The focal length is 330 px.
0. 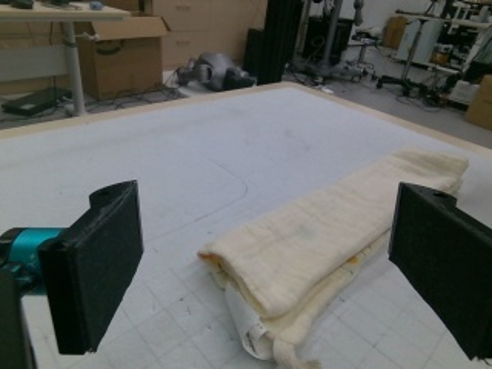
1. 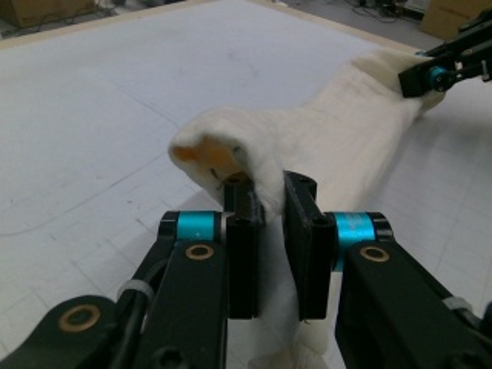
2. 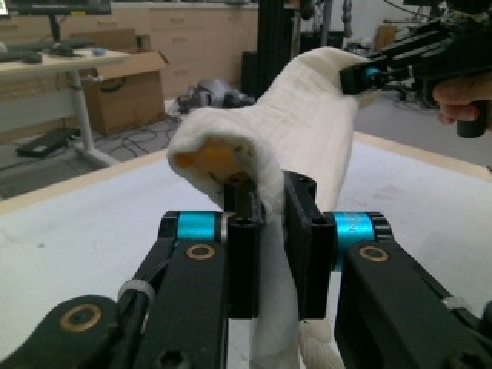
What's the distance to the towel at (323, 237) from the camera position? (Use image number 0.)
24.5 centimetres
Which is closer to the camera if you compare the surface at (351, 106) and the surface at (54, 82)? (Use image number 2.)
the surface at (351, 106)
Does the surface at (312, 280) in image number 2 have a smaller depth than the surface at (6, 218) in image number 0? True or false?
true
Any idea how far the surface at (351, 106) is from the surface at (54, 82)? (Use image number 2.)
236.9 centimetres
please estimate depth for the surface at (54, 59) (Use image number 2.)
142.5 centimetres
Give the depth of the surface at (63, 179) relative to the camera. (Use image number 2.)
183.8 centimetres
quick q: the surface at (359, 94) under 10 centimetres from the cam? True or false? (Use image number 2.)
false
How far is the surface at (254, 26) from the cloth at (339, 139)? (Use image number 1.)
29.6 centimetres
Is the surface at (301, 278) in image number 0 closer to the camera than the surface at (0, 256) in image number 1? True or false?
false
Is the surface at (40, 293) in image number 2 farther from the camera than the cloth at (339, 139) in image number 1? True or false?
true
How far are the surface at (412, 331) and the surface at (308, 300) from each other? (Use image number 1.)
3.3 centimetres
